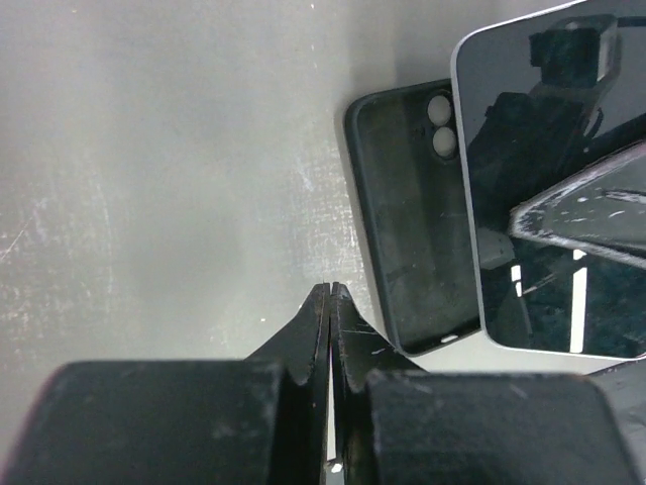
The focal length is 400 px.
* **measured depth of the spot at (180, 249):** 19.1 centimetres
* **distance from the spot at (286, 307) to the spot at (90, 284):** 9.5 centimetres
* **the spot at (90, 284) camera distance:** 18.1 centimetres
* **3D dist the spot at (413, 176) to the spot at (180, 249):** 13.1 centimetres
* **estimated 3D distance, the spot at (95, 154) to the spot at (619, 217):** 21.6 centimetres
* **the spot at (286, 307)/the spot at (336, 359) farther from lens:** The spot at (286, 307)
* **greater camera distance (the spot at (413, 176), the spot at (619, 217)):** The spot at (413, 176)
